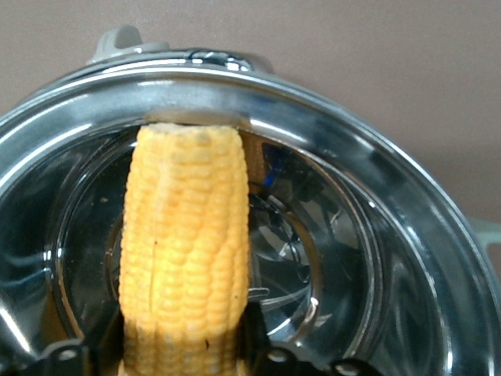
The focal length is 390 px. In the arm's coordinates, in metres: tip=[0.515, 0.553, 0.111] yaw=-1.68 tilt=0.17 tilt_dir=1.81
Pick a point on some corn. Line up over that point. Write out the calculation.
Corn: pixel (185, 261)
Spot straight below the gripper: (185, 323)
Error right in the image ≈ 0.005 m
Error up in the image ≈ 0.036 m
Image right, in the arm's axes = (cos(yaw), sin(yaw)) = (cos(-1.68), sin(-1.68)) = (-0.109, -0.994)
Image up, in the arm's axes = (-sin(yaw), cos(yaw)) = (0.994, -0.109)
Move = error right × image right + error up × image up = 0.005 × (-0.109, -0.994) + 0.036 × (0.994, -0.109) = (0.035, -0.009) m
Goal = tip + move = (0.515, 0.553) + (0.035, -0.009) = (0.550, 0.544) m
Length of the move = √(0.035² + (-0.009)²) = 0.036 m
Lined up before moving (within 0.02 m)? 0.036 ≥ 0.02, so no
